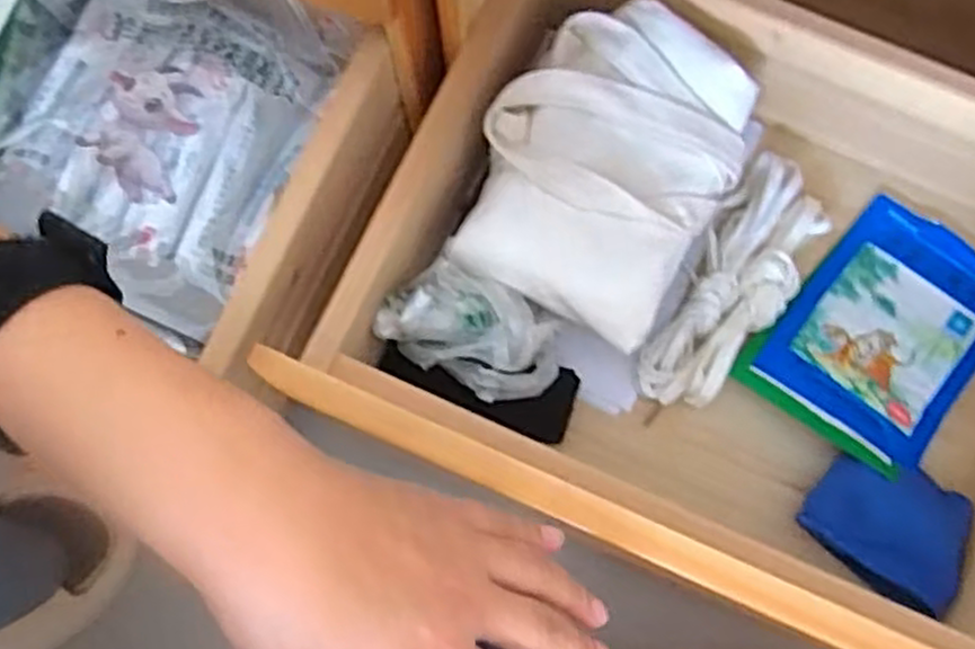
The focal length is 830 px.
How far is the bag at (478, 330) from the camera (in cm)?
44.3
